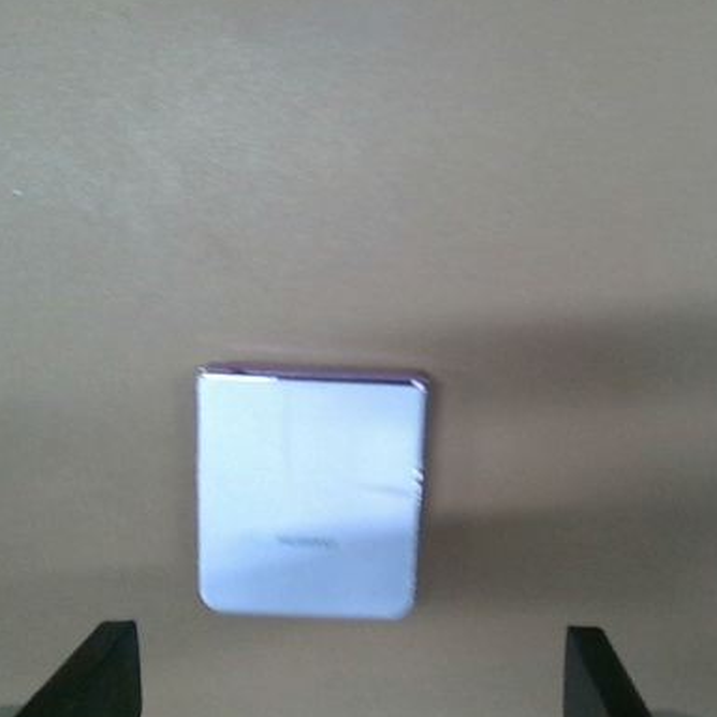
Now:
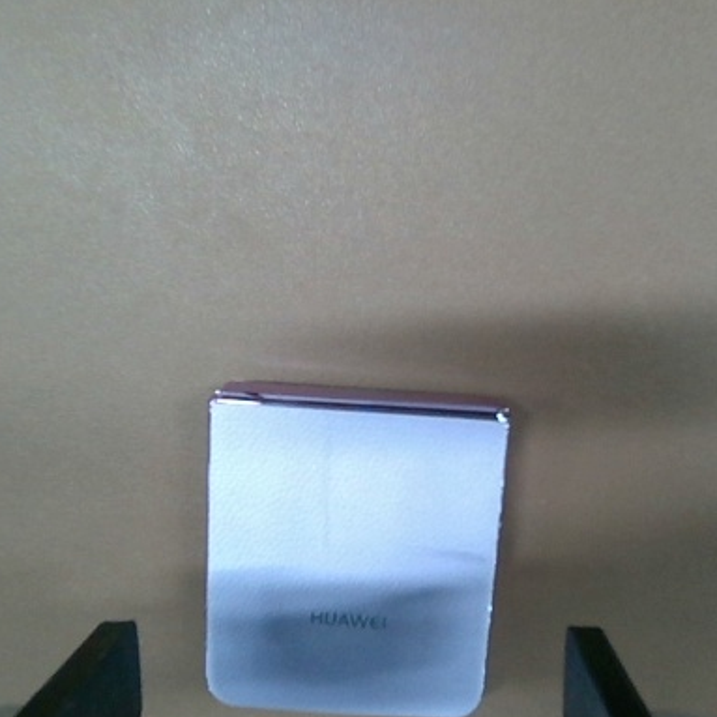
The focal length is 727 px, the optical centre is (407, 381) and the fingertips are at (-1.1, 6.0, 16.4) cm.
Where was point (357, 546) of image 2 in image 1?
[313, 485]
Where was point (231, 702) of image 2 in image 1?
[219, 609]
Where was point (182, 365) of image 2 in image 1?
[175, 350]
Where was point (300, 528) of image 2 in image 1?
[270, 473]
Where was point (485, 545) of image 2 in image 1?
[408, 482]
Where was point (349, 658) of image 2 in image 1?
[310, 572]
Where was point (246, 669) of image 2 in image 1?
[230, 583]
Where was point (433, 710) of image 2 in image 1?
[375, 611]
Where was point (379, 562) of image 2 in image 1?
[330, 497]
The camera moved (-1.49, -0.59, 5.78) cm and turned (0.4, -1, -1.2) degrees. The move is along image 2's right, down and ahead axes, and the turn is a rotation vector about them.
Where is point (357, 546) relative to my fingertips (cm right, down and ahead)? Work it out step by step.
Same point in image 1: (313, 485)
Lens distortion: small
Corrected for the turn = (313, 485) rotated by (-0.4, 1, 1.2) degrees = (324, 488)
Disparity in y = 488 - 546 = -58 px
Pixels from centre = 488 - 381 = 107 px
Depth = (focal length × move down - pixels from centre × move ahead) / disparity = (727 × (-0.59) - 107 × 5.78) / (-58) = (-428.93 - 618.46) / (-58) = -1047.39 / (-58) = 18.1 cm
Right of the camera = (x - centre x) × depth / focal length = (357 - 407) × 18.1 / 727 = -1.2 cm
Down from the camera = (y - centre y) × depth / focal length = (546 - 381) × 18.1 / 727 = 4.1 cm
Offset = (right, down, depth) - fingertips = (-1.2, 4.1, 18.1) - (-1.1, 6.0, 16.4) = (-0.1, -1.9, 1.7) cm
If I closed now, would that point be between the fingertips? no
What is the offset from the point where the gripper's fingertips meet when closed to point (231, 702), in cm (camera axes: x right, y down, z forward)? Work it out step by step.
Same point in image 1: (219, 609)
Lens distortion: small
Corrected for the turn = (219, 609) rotated by (-0.4, 1, 1.2) degrees = (227, 610)
Disparity in y = 610 - 702 = -92 px
Pixels from centre = 610 - 381 = 229 px
Depth = (focal length × move down - pixels from centre × move ahead) / disparity = (727 × (-0.59) - 229 × 5.78) / (-92) = (-428.93 - 1323.62) / (-92) = -1752.55 / (-92) = 19.0 cm
Right of the camera = (x - centre x) × depth / focal length = (231 - 407) × 19.0 / 727 = -4.6 cm
Down from the camera = (y - centre y) × depth / focal length = (702 - 381) × 19.0 / 727 = 8.4 cm
Offset = (right, down, depth) - fingertips = (-4.6, 8.4, 19.0) - (-1.1, 6.0, 16.4) = (-3.5, 2.4, 2.6) cm
If I closed now, would that point be between the fingertips? no
